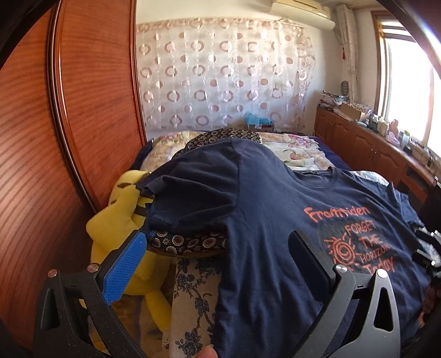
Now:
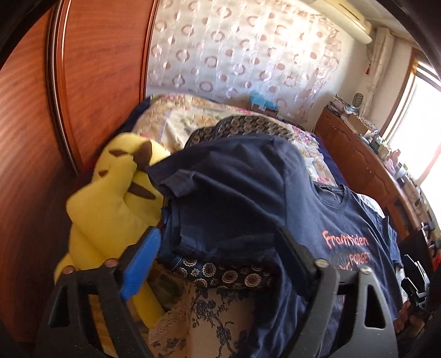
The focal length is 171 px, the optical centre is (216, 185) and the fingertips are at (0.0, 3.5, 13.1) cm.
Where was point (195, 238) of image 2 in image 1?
[165, 216]
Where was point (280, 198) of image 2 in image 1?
[234, 180]
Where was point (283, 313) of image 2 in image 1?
[254, 277]
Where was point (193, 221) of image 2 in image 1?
[166, 207]
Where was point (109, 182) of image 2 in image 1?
[117, 205]
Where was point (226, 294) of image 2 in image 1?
[205, 269]
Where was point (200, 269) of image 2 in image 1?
[170, 239]
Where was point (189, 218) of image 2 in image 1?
[163, 205]
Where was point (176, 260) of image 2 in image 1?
[151, 233]
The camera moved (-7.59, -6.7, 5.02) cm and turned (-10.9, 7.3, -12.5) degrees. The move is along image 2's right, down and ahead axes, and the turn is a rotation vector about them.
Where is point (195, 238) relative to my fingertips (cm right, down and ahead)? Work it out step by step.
Match in image 1: (165, 216)
Lens distortion: small
Corrected for the turn = (165, 216) rotated by (10.9, -7.3, 12.5) degrees = (139, 169)
Disparity in y = 169 − 238 = -69 px
Pixels from centre = 169 − 185 = -16 px
Depth = (focal length × move down − pixels from centre × move ahead) ÷ disparity = (171 × (-6.7) − (-16) × 5.02) ÷ (-69) = (-1145.7 − (-80.32)) ÷ (-69) = -1065.38 ÷ (-69) = 15.4 cm
Right of the camera ≈ -1.9 cm
Down from the camera ≈ 5.0 cm
From the fingertips = (right, down, depth) − fingertips = (-1.9, 5.0, 15.4) − (0.0, 3.5, 13.1) = (-1.9, 1.5, 2.3) cm
Would closing now pinch that exact spot? no
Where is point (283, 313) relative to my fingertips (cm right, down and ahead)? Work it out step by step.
Match in image 1: (254, 277)
Lens distortion: too large to triangulate
Depth by eye ≈ 14.2 cm
Right of the camera ≈ 7.7 cm
Down from the camera ≈ 14.6 cm
From the fingertips = (right, down, depth) − fingertips = (7.7, 14.6, 14.2) − (0.0, 3.5, 13.1) = (7.7, 11.1, 1.1) cm
Would closing now pinch that exact spot? no
